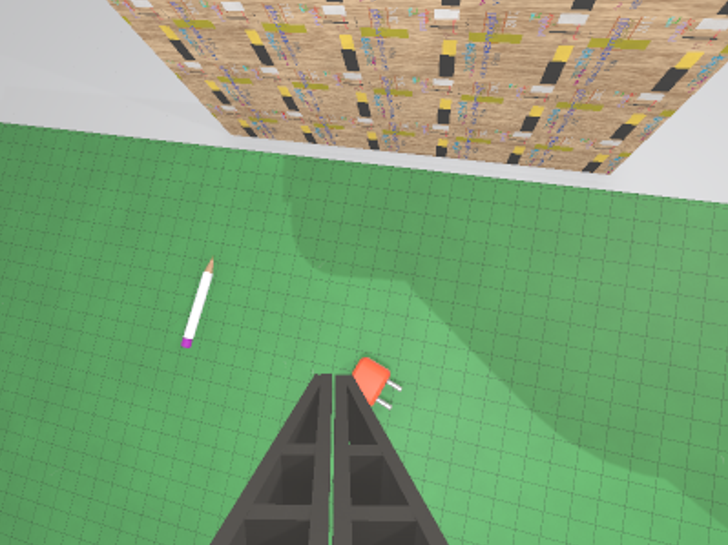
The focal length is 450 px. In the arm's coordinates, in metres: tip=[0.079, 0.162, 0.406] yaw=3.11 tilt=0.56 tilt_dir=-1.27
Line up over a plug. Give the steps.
Plug: at (373, 380)
Spot straight below the gripper: (403, 361)
Gap right in the picture ≈ -0.026 m
Gap up in the picture ≈ -0.016 m
Picture right, in the arm's axes = (cos(yaw), sin(yaw)) = (cos(3.11), sin(3.11)) = (-1.000, 0.032)
Picture up, in the arm's axes = (-sin(yaw), cos(yaw)) = (-0.032, -1.000)
Move = gap right * picture right + gap up * picture up = -0.026 * (-1.000, 0.032) + (-0.016) * (-0.032, -1.000) = (0.027, 0.015) m
Target = tip + move = (0.079, 0.162) + (0.027, 0.015) = (0.106, 0.177) m
Distance to move = sqrt(0.027^2 + 0.015^2) = 0.031 m
Lined up before moving (within 0.02 m)? 0.031 >= 0.02, so no
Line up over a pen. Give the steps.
Pen: at (197, 305)
Spot straight below the gripper: (403, 361)
Gap right in the picture ≈ -0.208 m
Gap up in the picture ≈ 0.053 m
Picture right, in the arm's axes = (cos(yaw), sin(yaw)) = (cos(3.11), sin(3.11)) = (-1.000, 0.032)
Picture up, in the arm's axes = (-sin(yaw), cos(yaw)) = (-0.032, -1.000)
Move = gap right * picture right + gap up * picture up = -0.208 * (-1.000, 0.032) + 0.053 * (-0.032, -1.000) = (0.206, -0.060) m
Target = tip + move = (0.079, 0.162) + (0.206, -0.060) = (0.285, 0.102) m
Distance to move = sqrt(0.206^2 + (-0.060)^2) = 0.215 m
Lined up before moving (within 0.02 m)? 0.215 >= 0.02, so no
